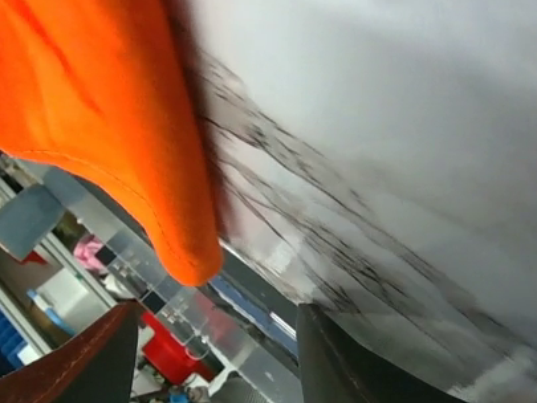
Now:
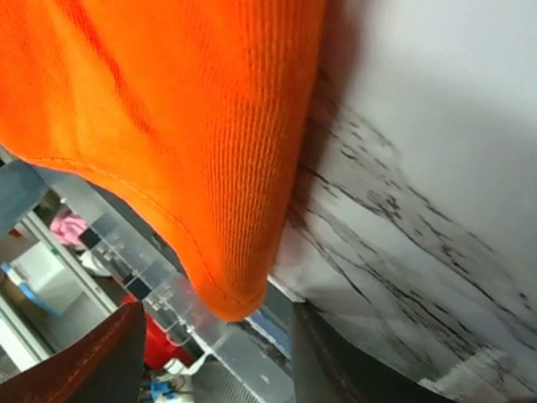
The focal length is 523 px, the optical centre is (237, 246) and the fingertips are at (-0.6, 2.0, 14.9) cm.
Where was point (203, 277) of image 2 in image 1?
[164, 247]
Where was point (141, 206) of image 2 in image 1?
[114, 190]
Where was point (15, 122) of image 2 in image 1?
out of view
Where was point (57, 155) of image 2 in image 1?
[36, 147]
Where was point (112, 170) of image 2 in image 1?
[82, 155]
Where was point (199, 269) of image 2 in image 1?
[160, 240]
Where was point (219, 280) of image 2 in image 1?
[172, 244]
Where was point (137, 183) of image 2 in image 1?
[103, 165]
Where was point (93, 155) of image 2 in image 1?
[64, 142]
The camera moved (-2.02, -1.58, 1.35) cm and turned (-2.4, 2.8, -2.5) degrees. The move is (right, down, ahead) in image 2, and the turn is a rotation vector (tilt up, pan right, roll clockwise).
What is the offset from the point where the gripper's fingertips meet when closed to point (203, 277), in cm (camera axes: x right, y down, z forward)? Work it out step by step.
Match in image 1: (164, 247)
Lens distortion: small
Corrected for the turn = (164, 247) rotated by (2.4, -2.8, 2.5) degrees = (138, 221)
Disparity in x = 138 - 203 = -65 px
Pixels from centre = 138 - 237 = -99 px
Depth = (focal length * move right - pixels from centre * move ahead) / disparity = (523 * (-2.02) - (-99) * 1.35) / (-65) = (-1056.46 - (-133.65)) / (-65) = -922.81 / (-65) = 14.2 cm
Right of the camera = (x - centre x) * depth / focal length = (203 - 237) * 14.2 / 523 = -0.9 cm
Down from the camera = (y - centre y) * depth / focal length = (277 - 246) * 14.2 / 523 = 0.8 cm
From the fingertips = (right, down, depth) - fingertips = (-0.9, 0.8, 14.2) - (-0.6, 2.0, 14.9) = (-0.3, -1.2, -0.7) cm
Between the fingers? maybe
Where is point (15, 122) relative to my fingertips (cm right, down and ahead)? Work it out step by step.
Match in image 1: out of view, so can't triangulate
Depth ~ 13.3 cm
Right of the camera = (x - centre x) * depth / focal length = (15 - 237) * 13.3 / 523 = -5.6 cm
Down from the camera = (y - centre y) * depth / focal length = (122 - 246) * 13.3 / 523 = -3.2 cm
From the fingertips = (right, down, depth) - fingertips = (-5.6, -3.2, 13.3) - (-0.6, 2.0, 14.9) = (-5.0, -5.2, -1.6) cm
Between the fingers? no
